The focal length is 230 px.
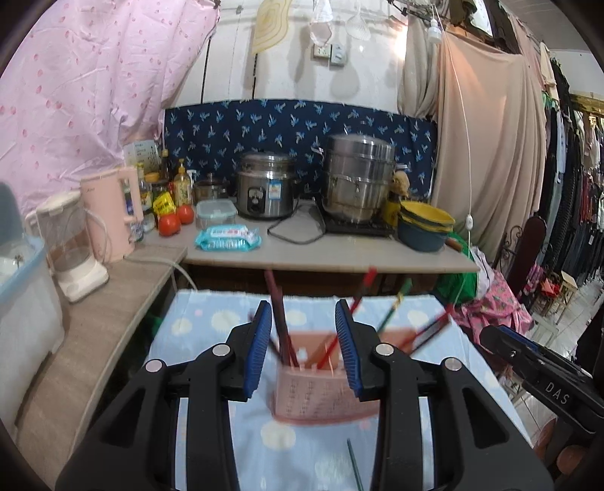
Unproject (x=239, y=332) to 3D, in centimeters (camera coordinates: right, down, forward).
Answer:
(-2.7, 3.7, 9.1)

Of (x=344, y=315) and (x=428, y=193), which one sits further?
(x=428, y=193)

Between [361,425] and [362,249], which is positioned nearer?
[361,425]

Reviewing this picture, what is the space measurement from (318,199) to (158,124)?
0.94m

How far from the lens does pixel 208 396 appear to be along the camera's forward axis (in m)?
0.05

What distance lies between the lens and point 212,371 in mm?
64

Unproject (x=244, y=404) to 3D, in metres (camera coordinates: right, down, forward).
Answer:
(-0.087, 0.239, 0.281)

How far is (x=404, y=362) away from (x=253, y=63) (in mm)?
1350

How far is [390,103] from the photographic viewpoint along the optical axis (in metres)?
1.07

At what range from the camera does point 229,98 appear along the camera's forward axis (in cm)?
100.2

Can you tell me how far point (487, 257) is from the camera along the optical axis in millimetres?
1081

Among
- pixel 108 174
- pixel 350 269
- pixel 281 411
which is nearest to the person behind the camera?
pixel 281 411

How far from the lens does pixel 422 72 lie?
2.816ft

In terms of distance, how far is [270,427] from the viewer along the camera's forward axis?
0.25m

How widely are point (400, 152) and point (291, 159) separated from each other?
59.7cm

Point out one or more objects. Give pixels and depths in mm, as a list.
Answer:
- blue dotted cloth (196, 340): 375 mm
- rice cooker (266, 185): 841 mm

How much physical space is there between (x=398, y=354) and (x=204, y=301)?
0.48m

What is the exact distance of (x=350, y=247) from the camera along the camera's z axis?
77.7 cm
